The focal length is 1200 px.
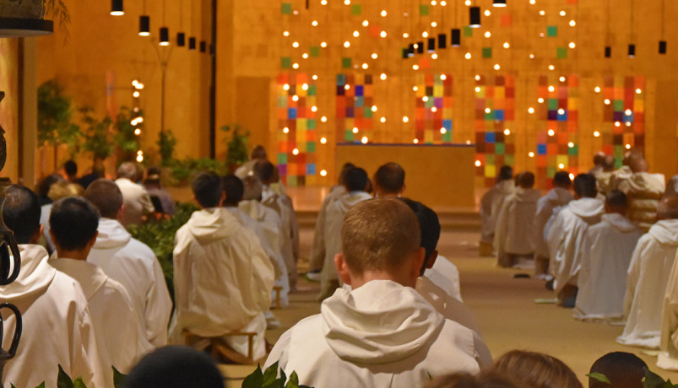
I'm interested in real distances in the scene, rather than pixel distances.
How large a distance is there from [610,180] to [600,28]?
48.5 ft

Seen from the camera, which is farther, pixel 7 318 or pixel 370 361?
pixel 7 318

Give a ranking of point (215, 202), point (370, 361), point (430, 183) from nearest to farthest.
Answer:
point (370, 361)
point (215, 202)
point (430, 183)

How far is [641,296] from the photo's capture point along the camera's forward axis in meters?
11.9

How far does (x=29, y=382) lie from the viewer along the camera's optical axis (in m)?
4.86

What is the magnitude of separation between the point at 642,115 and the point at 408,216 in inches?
1141

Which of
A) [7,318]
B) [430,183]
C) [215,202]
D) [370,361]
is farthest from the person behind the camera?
[430,183]

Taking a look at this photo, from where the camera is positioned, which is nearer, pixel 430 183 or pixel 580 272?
pixel 580 272

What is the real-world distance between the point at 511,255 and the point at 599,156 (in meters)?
2.63

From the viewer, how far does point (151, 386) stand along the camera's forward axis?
1956 millimetres

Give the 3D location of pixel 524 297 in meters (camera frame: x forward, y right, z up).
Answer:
(15.50, 2.39, -1.33)

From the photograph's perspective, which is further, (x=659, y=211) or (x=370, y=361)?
(x=659, y=211)

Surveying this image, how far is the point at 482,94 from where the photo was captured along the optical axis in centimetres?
3140

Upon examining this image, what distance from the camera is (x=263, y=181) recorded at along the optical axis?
14.8 m

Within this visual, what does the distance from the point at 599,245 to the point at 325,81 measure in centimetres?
1854

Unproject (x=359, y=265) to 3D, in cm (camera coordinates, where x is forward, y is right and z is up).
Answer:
(353, 6, -21)

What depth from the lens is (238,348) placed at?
1067 cm

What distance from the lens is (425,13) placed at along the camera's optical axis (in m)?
31.5

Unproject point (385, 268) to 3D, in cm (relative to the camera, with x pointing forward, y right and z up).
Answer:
(352, 14, -22)

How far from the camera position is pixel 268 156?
30.9 m

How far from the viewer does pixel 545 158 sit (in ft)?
103

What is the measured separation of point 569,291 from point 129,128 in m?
12.9

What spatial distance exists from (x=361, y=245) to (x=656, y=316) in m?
9.00
